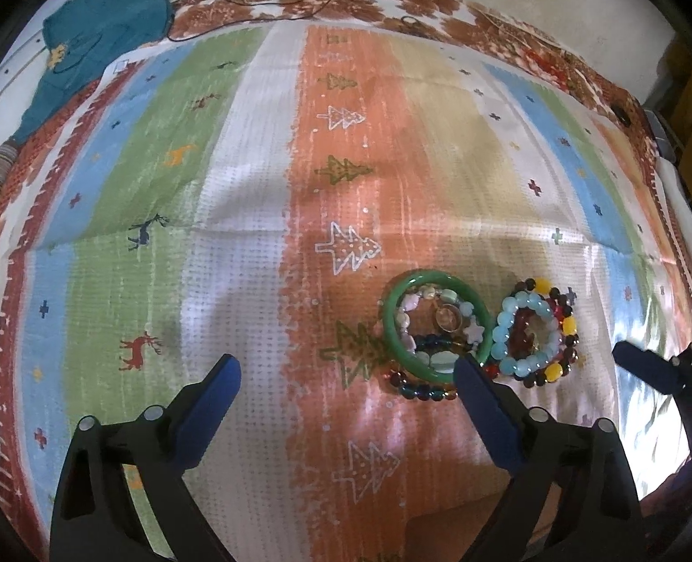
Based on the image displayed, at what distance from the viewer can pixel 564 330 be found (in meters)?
0.157

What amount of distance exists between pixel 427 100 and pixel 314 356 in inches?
11.02

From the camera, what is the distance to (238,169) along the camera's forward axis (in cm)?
18.4

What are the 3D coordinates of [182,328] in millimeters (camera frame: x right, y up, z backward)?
(-97, -28, -141)

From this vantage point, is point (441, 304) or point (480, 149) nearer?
point (441, 304)

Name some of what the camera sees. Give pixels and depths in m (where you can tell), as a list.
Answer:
- teal cloth (96, 45)
- small gold ring (448, 317)
- striped cloth (262, 220): 0.172 m
- light blue bead bracelet (504, 336)

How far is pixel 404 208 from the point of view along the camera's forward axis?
0.189 metres

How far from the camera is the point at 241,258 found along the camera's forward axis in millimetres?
161

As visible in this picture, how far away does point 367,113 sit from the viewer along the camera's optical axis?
0.223 metres

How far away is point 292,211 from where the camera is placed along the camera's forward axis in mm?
178

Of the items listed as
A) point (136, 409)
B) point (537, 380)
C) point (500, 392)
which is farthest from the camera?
point (537, 380)

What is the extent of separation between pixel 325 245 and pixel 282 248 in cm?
2.7

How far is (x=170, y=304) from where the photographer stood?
0.473ft

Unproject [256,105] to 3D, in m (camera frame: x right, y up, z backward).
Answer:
(-0.084, 0.165, -0.211)

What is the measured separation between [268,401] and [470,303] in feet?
0.447

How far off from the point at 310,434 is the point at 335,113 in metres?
0.250

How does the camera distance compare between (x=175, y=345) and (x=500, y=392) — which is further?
(x=175, y=345)

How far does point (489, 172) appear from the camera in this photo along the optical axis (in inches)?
8.41
